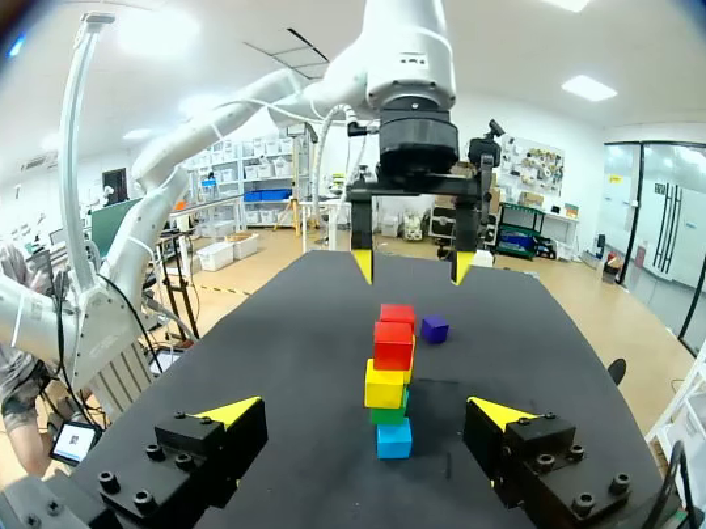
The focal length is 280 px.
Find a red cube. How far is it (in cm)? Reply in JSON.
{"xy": [390, 337], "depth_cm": 21.6}
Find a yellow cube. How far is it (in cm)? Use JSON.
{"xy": [383, 385], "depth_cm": 21.1}
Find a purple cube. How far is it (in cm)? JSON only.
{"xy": [435, 326], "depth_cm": 40.1}
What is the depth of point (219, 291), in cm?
234.3
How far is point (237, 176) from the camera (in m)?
4.108
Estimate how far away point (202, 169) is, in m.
3.732
